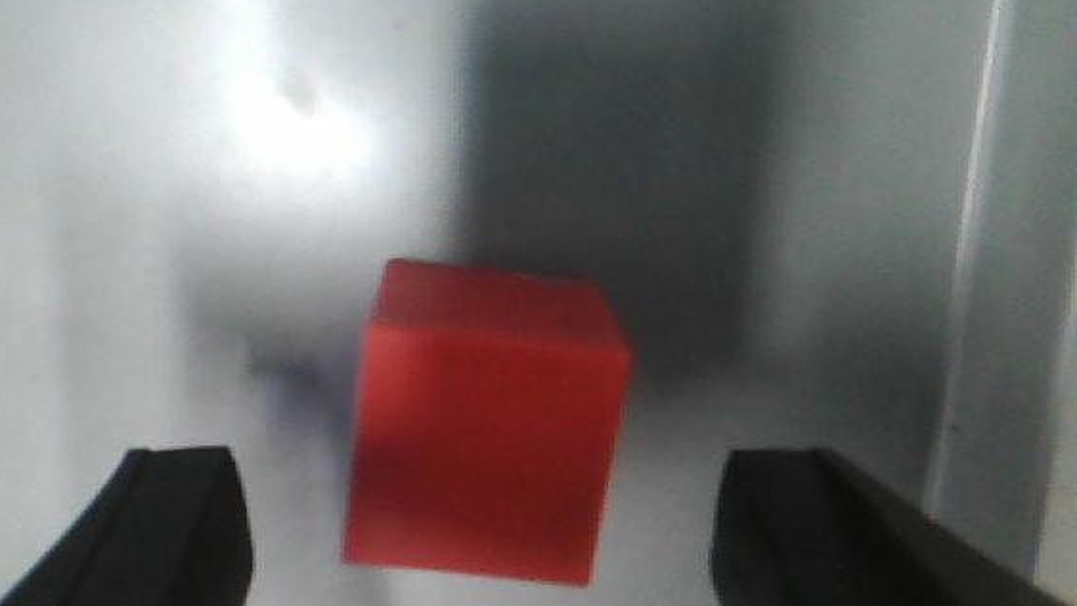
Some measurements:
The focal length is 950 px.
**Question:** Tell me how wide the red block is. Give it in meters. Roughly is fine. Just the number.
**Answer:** 0.03

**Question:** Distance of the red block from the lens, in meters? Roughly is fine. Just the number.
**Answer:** 0.13

